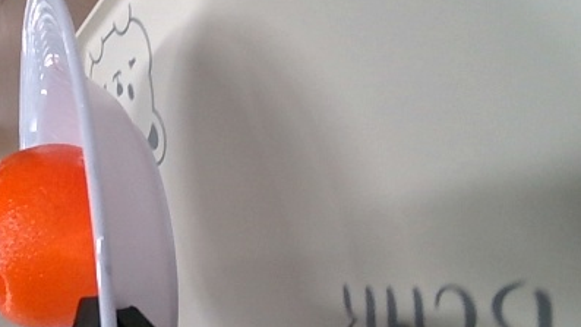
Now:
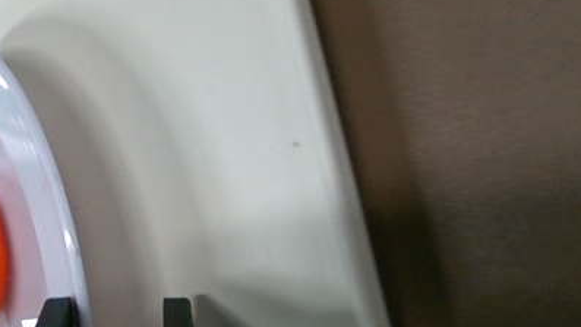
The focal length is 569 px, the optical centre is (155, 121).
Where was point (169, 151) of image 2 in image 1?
[449, 32]
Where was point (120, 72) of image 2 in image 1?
out of view
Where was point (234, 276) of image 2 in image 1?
[558, 155]
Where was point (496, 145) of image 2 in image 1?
out of view
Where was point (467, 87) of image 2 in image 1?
out of view
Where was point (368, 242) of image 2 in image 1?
out of view
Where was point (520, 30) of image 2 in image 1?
out of view
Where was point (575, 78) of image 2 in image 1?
out of view
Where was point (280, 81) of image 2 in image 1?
out of view
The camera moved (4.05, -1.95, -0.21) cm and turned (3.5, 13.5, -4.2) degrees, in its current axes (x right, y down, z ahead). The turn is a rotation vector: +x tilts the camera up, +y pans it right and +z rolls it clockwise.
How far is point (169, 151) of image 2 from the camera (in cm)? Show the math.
In image 1: (449, 32)
Lens distortion: small
Corrected for the turn = (449, 32) rotated by (-3.5, -13.5, 4.2) degrees = (298, 89)
Shift in x = 298 − 169 = 129 px
Pixels from centre = 298 − 155 = 143 px
Depth = (focal length × move right − pixels from centre × move ahead) / shift = (569 × 4.05 − 143 × (-0.21)) / 129 = (2304.45 − (-30.03)) / 129 = 2334.48 / 129 = 18.1 cm
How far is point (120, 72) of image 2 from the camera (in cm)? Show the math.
In image 1: out of view, so can't triangulate
Estimated depth ≈ 19.5 cm
